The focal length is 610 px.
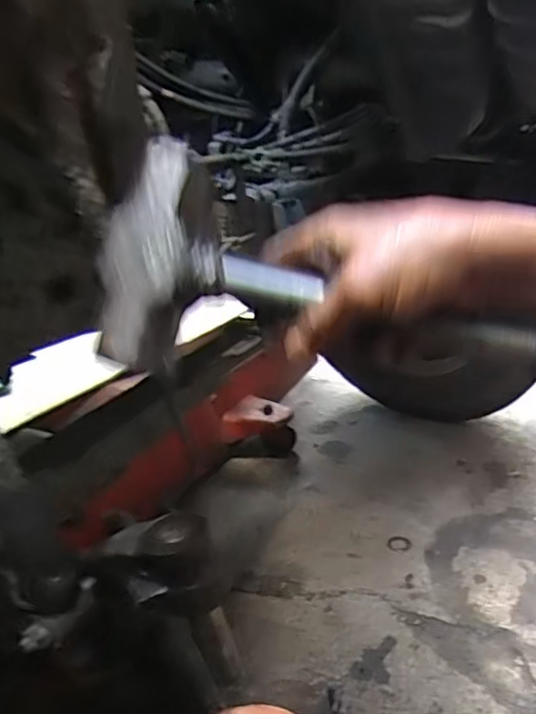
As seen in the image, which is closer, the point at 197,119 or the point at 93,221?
the point at 93,221

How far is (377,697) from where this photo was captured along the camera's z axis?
81.2cm

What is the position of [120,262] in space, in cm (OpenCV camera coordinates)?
(-8.1, -5.0, 37.4)

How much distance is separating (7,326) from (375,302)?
41.1 cm

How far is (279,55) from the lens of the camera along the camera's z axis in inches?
42.05

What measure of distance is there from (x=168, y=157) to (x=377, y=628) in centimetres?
82.1

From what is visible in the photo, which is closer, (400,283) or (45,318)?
(400,283)

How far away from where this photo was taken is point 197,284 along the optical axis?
37.4 cm

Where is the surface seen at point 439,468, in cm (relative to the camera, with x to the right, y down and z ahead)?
(40.4, 26.7, 136.2)

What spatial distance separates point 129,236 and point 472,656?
0.828 m

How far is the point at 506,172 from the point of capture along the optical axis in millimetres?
1033

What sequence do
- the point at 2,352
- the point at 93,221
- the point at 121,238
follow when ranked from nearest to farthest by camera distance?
the point at 121,238 < the point at 93,221 < the point at 2,352

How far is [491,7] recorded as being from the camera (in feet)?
2.037

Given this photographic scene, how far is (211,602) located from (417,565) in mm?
709

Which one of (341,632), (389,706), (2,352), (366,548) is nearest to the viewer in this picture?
(2,352)

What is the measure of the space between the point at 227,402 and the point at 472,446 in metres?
0.595

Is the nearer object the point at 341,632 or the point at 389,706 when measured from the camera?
the point at 389,706

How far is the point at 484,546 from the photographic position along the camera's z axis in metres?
1.098

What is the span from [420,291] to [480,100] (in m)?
0.572

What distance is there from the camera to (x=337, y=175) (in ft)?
3.676

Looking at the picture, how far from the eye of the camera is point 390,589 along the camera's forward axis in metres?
1.008

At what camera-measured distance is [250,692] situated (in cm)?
84.5

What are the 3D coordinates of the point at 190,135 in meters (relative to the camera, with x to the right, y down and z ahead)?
(-0.133, -0.404, 1.251)
